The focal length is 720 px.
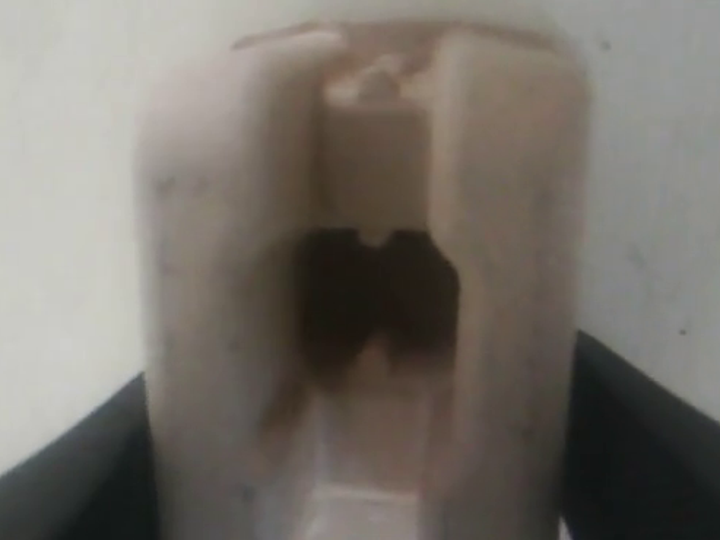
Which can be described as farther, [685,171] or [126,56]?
[126,56]

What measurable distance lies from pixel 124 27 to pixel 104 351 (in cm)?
7.2

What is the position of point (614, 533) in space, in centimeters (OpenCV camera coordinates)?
(3.5, 3.6, 10.1)

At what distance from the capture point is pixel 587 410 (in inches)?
4.30

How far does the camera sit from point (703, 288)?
0.398ft

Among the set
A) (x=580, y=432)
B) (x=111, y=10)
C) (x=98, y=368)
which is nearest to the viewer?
(x=580, y=432)

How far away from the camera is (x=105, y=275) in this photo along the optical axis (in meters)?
0.161

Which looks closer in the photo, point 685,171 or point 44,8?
point 685,171

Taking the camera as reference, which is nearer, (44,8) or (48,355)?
(44,8)

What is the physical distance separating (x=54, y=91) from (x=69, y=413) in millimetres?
76

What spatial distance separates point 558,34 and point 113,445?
0.092 meters

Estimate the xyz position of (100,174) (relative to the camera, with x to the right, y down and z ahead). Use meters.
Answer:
(-0.056, -0.021, 0.155)

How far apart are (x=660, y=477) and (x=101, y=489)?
0.219 ft

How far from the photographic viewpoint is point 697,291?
0.399ft

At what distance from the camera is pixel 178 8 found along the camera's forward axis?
13.9 centimetres

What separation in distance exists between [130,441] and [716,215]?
0.096 m

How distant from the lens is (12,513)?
78 millimetres

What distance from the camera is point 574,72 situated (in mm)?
119

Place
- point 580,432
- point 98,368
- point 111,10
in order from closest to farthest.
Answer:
point 580,432 < point 111,10 < point 98,368

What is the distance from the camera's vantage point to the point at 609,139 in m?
0.120

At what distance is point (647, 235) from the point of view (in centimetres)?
12.2

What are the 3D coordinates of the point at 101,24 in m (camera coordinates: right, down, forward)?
(-0.052, -0.050, 0.145)

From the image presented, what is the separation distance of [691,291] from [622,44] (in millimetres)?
43
